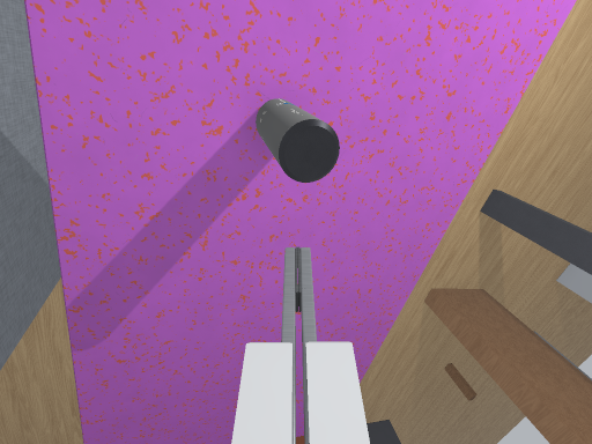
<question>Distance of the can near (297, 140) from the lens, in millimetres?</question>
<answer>approx. 222 millimetres</answer>
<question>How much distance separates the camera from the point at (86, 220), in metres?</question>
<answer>approx. 0.340 metres</answer>
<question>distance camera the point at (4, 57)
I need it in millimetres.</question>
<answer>approx. 636 millimetres</answer>
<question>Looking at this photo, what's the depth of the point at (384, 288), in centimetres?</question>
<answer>approx. 55.3 centimetres</answer>
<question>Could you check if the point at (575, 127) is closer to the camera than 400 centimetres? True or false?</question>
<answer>true</answer>
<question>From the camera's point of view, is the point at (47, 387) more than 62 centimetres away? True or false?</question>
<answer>true</answer>
